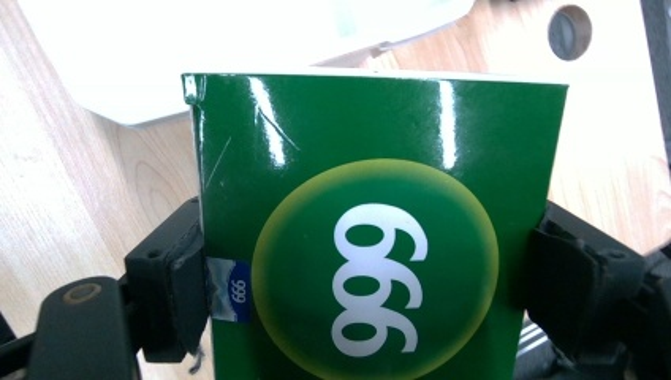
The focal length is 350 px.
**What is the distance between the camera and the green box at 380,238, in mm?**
74 millimetres

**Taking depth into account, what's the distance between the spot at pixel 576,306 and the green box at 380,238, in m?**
0.040 metres

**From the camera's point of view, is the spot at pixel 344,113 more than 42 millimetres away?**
Yep

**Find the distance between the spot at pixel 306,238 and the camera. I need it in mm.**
73 millimetres

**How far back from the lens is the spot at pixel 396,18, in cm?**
27.4 centimetres

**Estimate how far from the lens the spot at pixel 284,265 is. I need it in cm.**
7.5 centimetres

